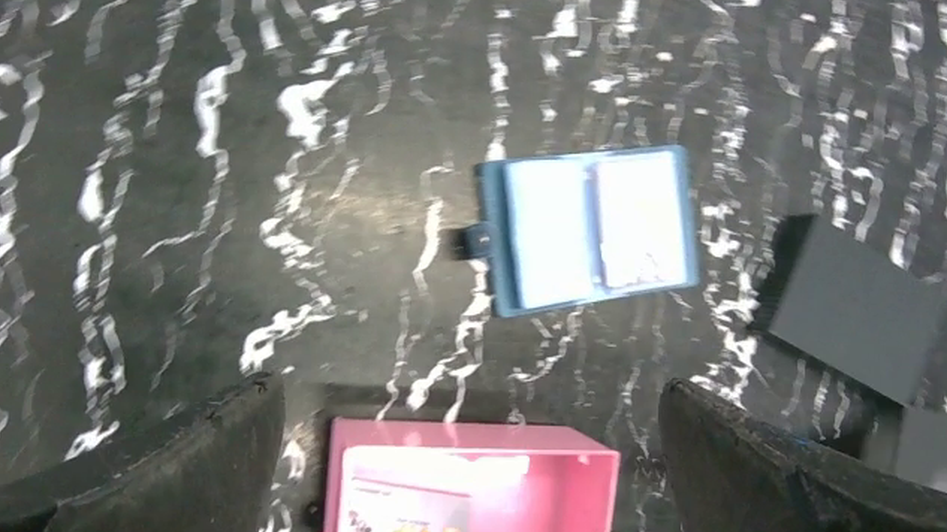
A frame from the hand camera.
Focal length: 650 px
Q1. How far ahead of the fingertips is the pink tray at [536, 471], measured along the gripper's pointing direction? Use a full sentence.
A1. Measured along the approach axis, the fingertips are short of the pink tray at [536, 471] by 12.4 centimetres.

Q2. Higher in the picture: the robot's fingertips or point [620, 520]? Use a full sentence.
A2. In the picture, the robot's fingertips appear higher than point [620, 520].

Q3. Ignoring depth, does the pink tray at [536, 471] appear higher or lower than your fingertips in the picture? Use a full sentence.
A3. The pink tray at [536, 471] is lower in the picture.

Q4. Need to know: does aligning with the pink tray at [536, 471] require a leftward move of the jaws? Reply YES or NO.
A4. NO

